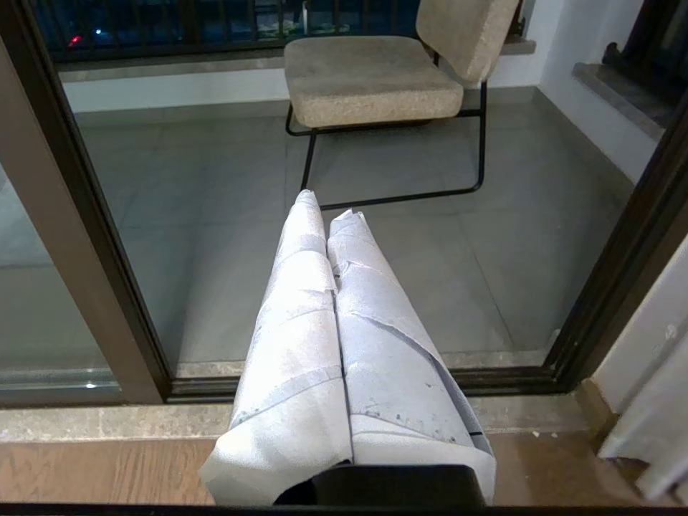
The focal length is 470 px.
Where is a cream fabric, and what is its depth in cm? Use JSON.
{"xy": [365, 79], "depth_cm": 152.1}
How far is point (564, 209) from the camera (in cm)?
161.0
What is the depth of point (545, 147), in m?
1.89
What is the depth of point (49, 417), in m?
1.09
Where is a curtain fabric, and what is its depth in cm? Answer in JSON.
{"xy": [677, 431], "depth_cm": 78.2}
